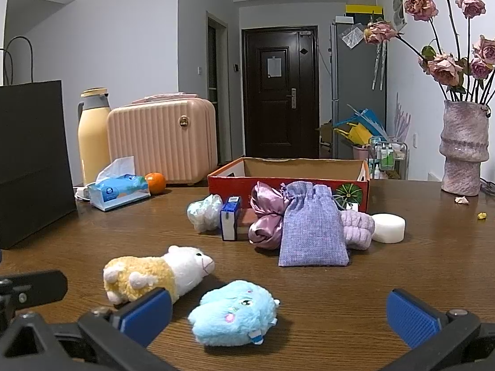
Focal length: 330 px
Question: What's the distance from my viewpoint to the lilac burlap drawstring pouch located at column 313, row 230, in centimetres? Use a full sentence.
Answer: The lilac burlap drawstring pouch located at column 313, row 230 appears at a camera distance of 45.1cm.

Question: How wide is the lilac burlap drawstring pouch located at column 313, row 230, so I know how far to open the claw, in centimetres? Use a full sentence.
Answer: For the lilac burlap drawstring pouch located at column 313, row 230, the width is 8.2cm.

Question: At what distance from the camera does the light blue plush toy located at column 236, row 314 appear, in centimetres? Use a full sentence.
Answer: Measured from the camera, the light blue plush toy located at column 236, row 314 is 28.8cm away.

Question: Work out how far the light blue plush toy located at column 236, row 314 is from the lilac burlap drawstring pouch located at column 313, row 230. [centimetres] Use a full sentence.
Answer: The distance from the light blue plush toy located at column 236, row 314 to the lilac burlap drawstring pouch located at column 313, row 230 is 19.6cm.

